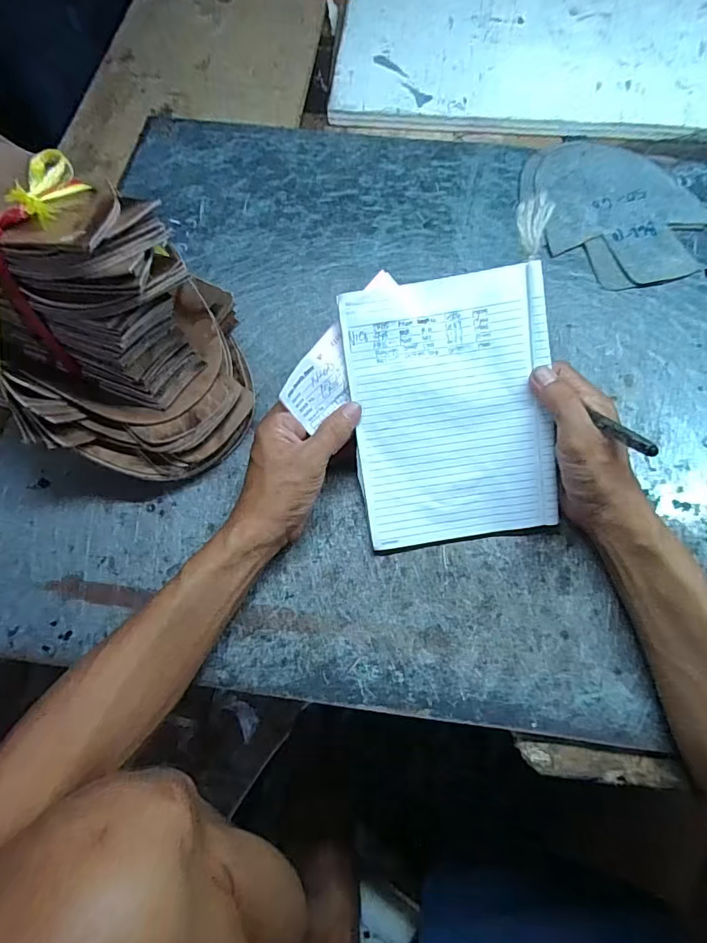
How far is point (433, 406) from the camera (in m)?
0.366
